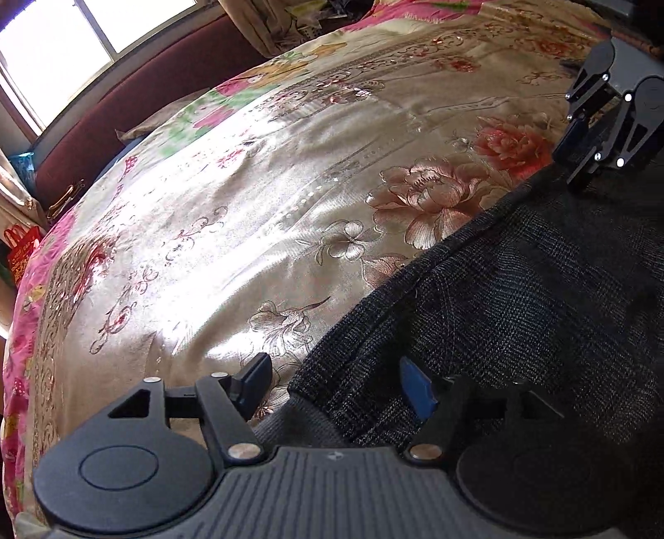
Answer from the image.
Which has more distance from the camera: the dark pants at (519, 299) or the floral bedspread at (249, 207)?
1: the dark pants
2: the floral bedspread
2: the floral bedspread
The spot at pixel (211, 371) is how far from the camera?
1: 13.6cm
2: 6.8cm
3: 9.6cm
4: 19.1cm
4: 19.1cm
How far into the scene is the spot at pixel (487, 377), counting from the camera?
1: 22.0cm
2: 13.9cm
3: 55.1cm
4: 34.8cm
2: 13.9cm
